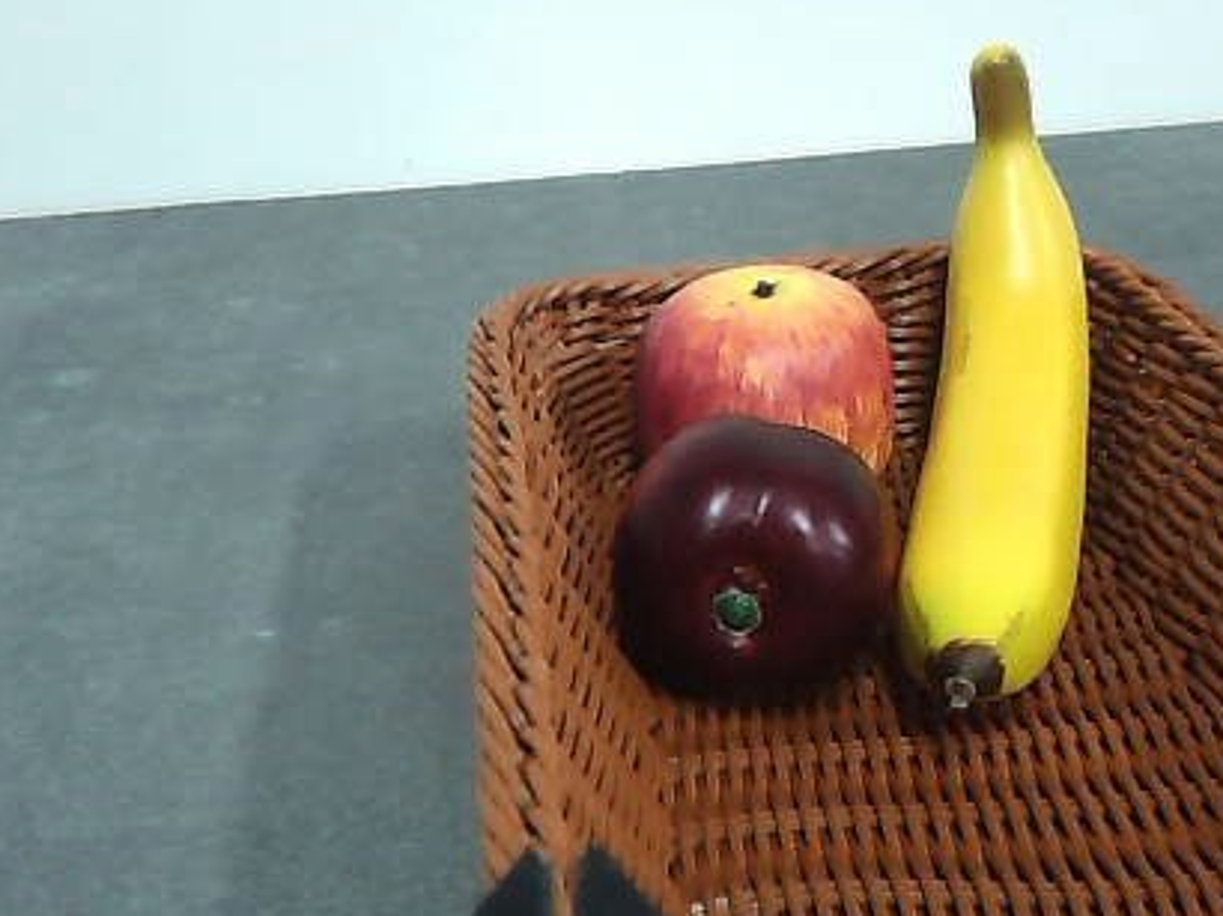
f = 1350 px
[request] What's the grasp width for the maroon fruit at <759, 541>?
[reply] 6.2 centimetres
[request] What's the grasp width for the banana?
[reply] 3.7 centimetres
